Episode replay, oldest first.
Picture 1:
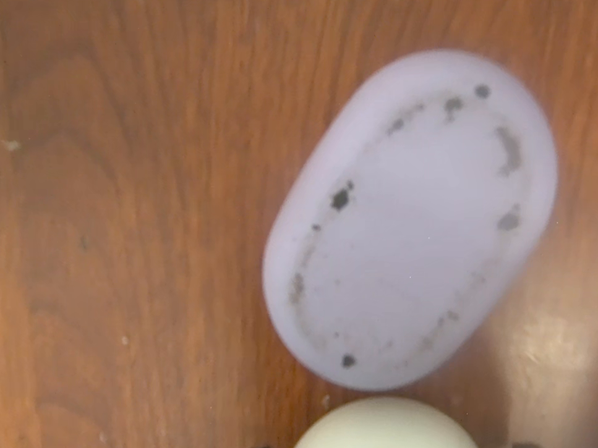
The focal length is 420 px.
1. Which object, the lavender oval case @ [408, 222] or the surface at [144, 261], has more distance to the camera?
the surface at [144, 261]
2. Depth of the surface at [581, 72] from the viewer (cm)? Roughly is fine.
7 cm
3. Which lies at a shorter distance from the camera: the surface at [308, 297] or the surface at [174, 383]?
the surface at [308, 297]
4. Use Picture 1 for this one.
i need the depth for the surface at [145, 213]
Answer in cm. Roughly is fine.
10 cm
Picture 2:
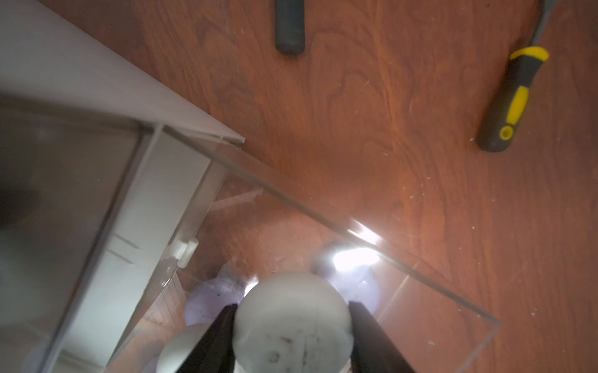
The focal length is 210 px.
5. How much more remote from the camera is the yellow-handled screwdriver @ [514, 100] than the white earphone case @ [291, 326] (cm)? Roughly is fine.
7 cm
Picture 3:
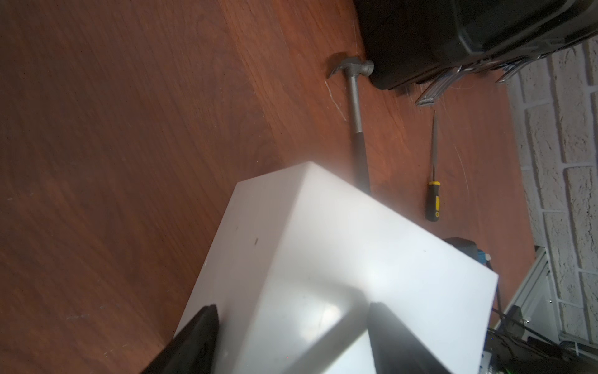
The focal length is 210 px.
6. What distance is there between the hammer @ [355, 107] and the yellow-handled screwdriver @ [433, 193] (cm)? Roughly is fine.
19 cm
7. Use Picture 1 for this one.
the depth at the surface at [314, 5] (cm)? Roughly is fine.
8 cm
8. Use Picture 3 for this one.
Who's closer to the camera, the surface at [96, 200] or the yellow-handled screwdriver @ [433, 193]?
the surface at [96, 200]
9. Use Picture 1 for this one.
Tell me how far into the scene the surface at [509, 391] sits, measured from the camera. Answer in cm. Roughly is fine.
9 cm
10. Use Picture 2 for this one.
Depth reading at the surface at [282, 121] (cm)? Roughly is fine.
15 cm
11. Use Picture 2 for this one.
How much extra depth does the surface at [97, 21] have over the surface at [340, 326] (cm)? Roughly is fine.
6 cm
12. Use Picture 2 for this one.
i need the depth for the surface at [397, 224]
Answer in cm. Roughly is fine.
17 cm
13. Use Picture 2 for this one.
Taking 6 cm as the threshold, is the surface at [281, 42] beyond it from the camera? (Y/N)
Y
